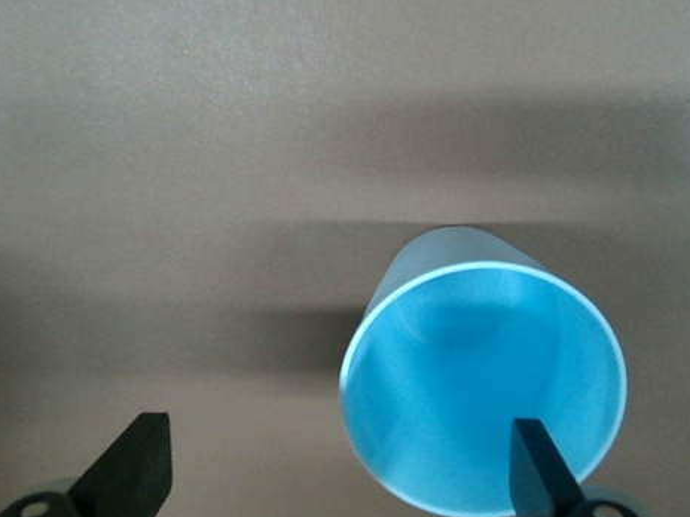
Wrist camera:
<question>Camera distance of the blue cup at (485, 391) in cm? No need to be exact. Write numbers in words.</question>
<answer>twenty-one centimetres</answer>
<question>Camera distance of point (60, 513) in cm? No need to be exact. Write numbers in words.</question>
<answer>eleven centimetres</answer>
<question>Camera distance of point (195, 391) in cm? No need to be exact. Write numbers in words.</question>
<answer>twenty-six centimetres</answer>
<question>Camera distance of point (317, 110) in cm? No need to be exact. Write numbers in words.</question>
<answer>twenty-two centimetres</answer>
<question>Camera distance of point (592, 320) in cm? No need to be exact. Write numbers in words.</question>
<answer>fifteen centimetres</answer>
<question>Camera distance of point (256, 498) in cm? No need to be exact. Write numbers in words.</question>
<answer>twenty-seven centimetres</answer>
